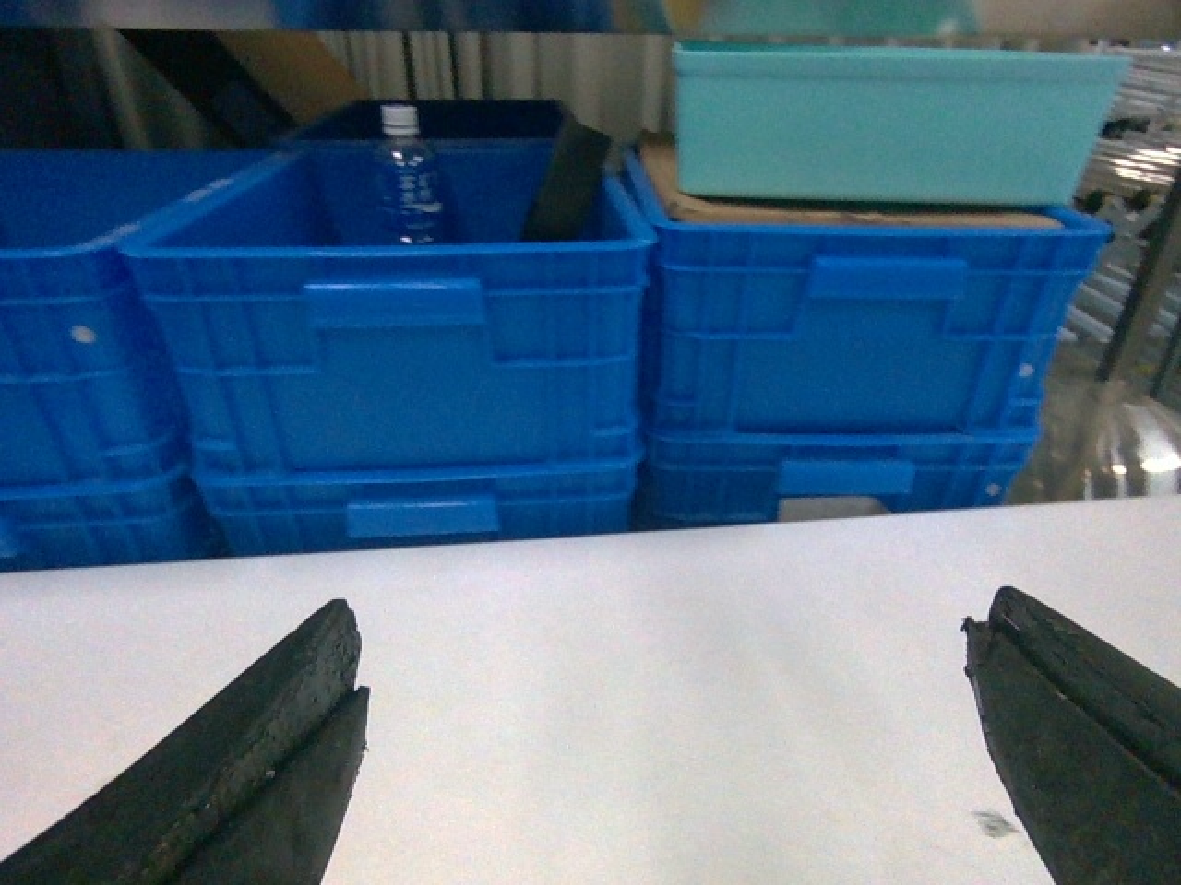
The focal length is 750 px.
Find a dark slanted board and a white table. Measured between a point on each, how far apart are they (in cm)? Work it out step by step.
Dark slanted board: pixel (563, 179), depth ≈ 61.4 cm
White table: pixel (644, 625), depth ≈ 45.8 cm
Gap across the image ≈ 34.0 cm
Depth gap = 61.4 - 45.8 = 15.6 cm
Distance = sqrt(gap across the image^2 + depth gap^2) = sqrt(34.0^2 + 15.6^2) = 37.4 cm
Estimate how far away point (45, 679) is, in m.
0.415
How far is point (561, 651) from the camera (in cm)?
43.8
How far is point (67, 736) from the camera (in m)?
0.383
